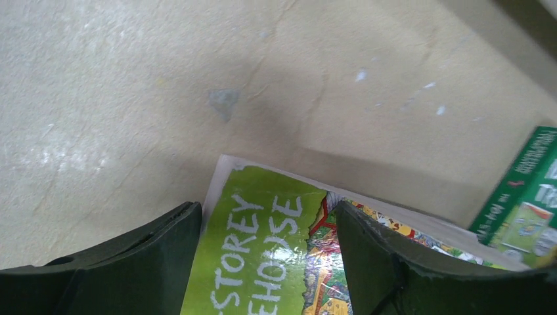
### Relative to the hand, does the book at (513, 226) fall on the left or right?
Pretty sure it's right.

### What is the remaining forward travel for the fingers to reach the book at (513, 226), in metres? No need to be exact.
About 0.03 m.

